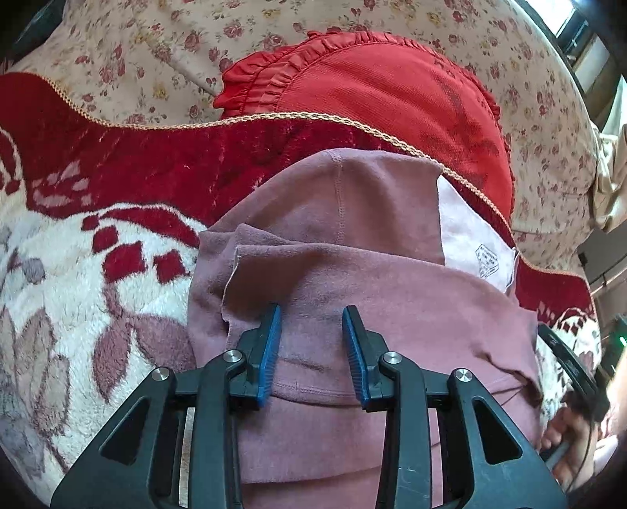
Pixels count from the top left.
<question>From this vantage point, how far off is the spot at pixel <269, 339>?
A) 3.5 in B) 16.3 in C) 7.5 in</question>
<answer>A) 3.5 in</answer>
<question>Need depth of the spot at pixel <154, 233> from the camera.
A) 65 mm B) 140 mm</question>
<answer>B) 140 mm</answer>
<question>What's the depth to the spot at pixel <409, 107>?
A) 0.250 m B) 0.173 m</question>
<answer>B) 0.173 m</answer>
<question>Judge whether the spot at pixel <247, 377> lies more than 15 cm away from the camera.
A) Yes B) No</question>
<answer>B) No</answer>
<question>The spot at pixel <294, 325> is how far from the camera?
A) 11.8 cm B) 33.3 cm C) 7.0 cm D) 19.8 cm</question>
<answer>A) 11.8 cm</answer>
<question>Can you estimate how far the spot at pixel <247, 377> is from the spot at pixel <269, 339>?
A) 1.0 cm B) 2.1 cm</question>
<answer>B) 2.1 cm</answer>
